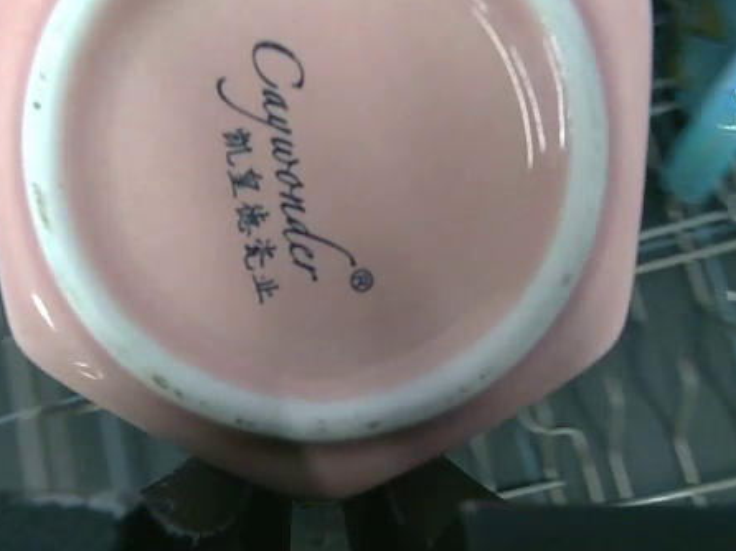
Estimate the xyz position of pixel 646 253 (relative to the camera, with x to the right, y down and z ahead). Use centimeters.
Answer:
(12.8, -1.0, 30.4)

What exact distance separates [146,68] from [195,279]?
0.024 m

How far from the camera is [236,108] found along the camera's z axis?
0.073 m

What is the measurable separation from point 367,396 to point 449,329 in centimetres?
1.2

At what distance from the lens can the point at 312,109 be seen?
0.074 m

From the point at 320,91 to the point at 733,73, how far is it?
194mm

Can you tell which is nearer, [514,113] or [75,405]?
[514,113]

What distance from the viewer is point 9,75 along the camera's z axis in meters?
0.071

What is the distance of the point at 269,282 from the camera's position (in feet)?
0.241

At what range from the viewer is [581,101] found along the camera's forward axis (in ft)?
0.238

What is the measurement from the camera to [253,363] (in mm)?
72

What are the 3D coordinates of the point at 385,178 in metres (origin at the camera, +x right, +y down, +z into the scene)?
(0.002, -0.011, 0.074)

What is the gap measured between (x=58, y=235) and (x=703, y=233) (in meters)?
0.298

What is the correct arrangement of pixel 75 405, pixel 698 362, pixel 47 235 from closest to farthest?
pixel 47 235, pixel 698 362, pixel 75 405

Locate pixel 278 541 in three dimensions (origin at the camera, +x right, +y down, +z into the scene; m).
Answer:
(-0.014, 0.041, 0.096)

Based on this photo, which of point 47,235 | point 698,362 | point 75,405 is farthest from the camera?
point 75,405

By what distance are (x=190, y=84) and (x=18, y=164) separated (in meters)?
0.021

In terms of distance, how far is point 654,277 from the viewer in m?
0.302

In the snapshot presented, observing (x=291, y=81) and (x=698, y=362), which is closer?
(x=291, y=81)

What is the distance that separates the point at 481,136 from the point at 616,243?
0.022 metres

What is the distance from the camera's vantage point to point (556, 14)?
0.232 feet

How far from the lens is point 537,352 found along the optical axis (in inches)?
3.09
